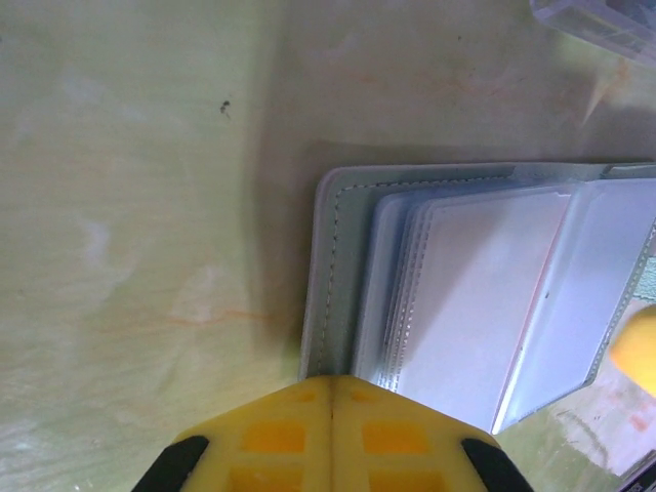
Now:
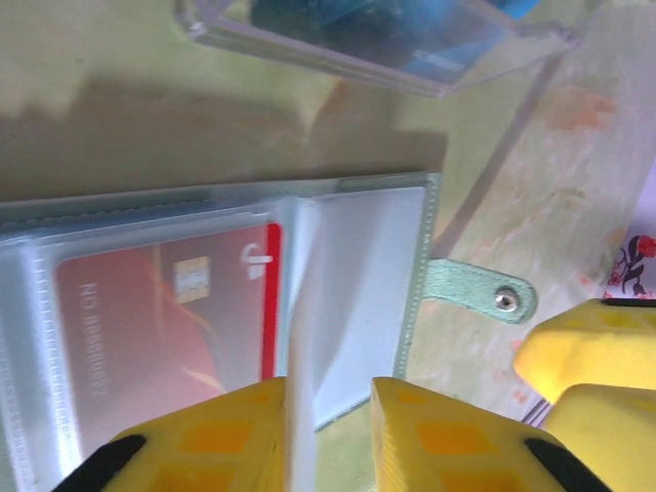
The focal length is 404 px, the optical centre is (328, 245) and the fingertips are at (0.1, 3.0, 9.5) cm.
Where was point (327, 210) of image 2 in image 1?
[595, 196]
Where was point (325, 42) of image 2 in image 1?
[648, 21]
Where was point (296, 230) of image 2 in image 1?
[568, 213]
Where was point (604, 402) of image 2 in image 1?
out of view
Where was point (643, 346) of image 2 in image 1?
out of view
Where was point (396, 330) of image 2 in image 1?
[604, 329]
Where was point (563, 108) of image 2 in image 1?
out of view
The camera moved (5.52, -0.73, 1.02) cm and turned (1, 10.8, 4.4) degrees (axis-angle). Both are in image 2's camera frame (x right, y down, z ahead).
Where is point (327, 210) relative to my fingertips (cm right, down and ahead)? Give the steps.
Same point in image 1: (595, 196)
Lens distortion: small
Without the rotation = (595, 196) rotated by (-1, -10.8, -4.4) degrees = (493, 192)
Shift in x = 493 - 327 = 166 px
Pixels from centre = 493 - 328 = 165 px
Depth = (focal length * move right - pixels from centre * move ahead) / shift = (404 * 5.52 - 165 * 1.02) / 166 = (2230.08 - 168.3) / 166 = 2061.78 / 166 = 12.4 cm
Right of the camera = (x - centre x) * depth / focal length = (327 - 328) * 12.4 / 404 = 0.0 cm
Down from the camera = (y - centre y) * depth / focal length = (210 - 245) * 12.4 / 404 = -1.1 cm
Offset = (right, down, depth) - fingertips = (0.0, -1.1, 12.4) - (0.1, 3.0, 9.5) = (-0.1, -4.1, 2.9) cm
Between the fingers? no
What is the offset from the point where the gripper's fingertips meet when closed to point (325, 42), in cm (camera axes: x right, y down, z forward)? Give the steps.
Same point in image 1: (648, 21)
Lens distortion: small
Without the rotation = (648, 21) rotated by (-1, -10.8, -4.4) degrees = (522, 36)
Shift in x = 522 - 325 = 197 px
Pixels from centre = 522 - 328 = 194 px
Depth = (focal length * move right - pixels from centre * move ahead) / shift = (404 * 5.52 - 194 * 1.02) / 197 = (2230.08 - 197.88) / 197 = 2032.2 / 197 = 10.3 cm
Right of the camera = (x - centre x) * depth / focal length = (325 - 328) * 10.3 / 404 = -0.1 cm
Down from the camera = (y - centre y) * depth / focal length = (42 - 245) * 10.3 / 404 = -5.2 cm
Offset = (right, down, depth) - fingertips = (-0.1, -5.2, 10.3) - (0.1, 3.0, 9.5) = (-0.2, -8.2, 0.8) cm
Between the fingers? no
